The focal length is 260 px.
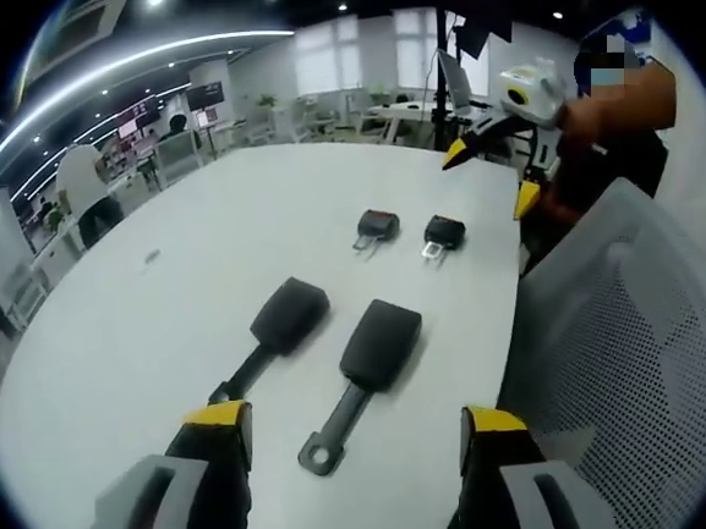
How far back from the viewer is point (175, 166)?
1652mm

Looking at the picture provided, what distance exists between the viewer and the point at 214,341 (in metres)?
0.236

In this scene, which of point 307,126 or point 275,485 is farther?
point 307,126

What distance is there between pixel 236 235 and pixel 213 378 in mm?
254

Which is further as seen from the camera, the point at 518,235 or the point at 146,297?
the point at 518,235

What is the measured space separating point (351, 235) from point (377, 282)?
103 millimetres

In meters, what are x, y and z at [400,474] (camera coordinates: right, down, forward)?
(0.034, 0.148, 0.137)

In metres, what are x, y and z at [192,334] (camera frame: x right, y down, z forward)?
(-0.179, 0.075, 0.241)

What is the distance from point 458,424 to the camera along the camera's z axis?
0.531ft

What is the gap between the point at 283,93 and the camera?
3.850 meters

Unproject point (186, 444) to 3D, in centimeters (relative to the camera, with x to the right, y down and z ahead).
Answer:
(-5.6, 5.9, 5.8)

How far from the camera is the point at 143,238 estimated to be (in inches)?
17.43

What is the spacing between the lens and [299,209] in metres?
0.438

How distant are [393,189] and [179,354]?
1.425ft

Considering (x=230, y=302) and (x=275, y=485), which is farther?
(x=230, y=302)

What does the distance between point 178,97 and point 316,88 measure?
2.492m

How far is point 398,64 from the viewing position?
318.7cm

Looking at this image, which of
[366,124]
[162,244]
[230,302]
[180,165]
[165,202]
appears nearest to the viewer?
[230,302]

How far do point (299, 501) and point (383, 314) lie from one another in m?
0.170

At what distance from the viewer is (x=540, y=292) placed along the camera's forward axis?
244 millimetres

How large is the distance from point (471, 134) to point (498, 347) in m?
0.239

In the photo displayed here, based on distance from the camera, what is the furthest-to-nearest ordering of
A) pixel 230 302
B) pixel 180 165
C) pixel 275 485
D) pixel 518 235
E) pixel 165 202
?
1. pixel 180 165
2. pixel 165 202
3. pixel 518 235
4. pixel 230 302
5. pixel 275 485

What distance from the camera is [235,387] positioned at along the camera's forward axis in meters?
0.193
